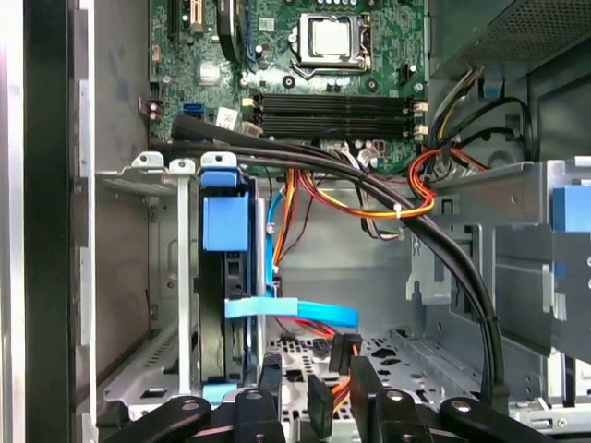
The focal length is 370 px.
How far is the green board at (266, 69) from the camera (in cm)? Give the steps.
Real size ≈ 24.4 cm
Edges: (150, 69), (422, 69)
Apparent size = 422 − 150 = 272 px
Depth = focal length × real size / apparent size = 370 × 24.4 / 272 = 33.2 cm
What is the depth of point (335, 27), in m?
0.323
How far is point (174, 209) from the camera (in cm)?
33.0
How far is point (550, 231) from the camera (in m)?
0.187
